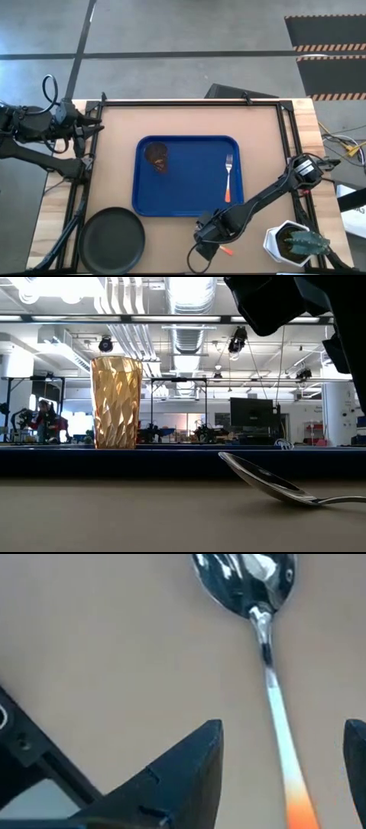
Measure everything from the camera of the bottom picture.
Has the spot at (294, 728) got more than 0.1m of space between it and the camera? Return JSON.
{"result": true}
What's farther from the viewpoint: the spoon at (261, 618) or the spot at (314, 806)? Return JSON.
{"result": "spot at (314, 806)"}
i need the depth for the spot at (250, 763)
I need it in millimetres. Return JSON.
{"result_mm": 181}
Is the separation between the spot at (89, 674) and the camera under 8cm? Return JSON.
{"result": false}
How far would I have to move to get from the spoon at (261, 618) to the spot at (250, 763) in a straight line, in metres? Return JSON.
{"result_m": 0.072}
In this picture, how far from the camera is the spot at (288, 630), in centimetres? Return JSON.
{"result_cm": 15.2}
